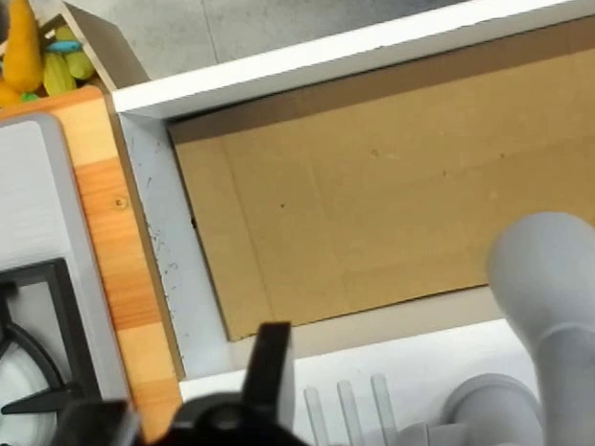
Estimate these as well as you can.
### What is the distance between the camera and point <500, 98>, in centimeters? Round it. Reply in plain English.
Point <500, 98> appears at a camera distance of 43 centimetres.

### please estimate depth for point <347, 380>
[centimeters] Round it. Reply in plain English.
The range from the camera to point <347, 380> is 38 centimetres.

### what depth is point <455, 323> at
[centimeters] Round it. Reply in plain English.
In this image, the depth of point <455, 323> is roughly 37 centimetres.

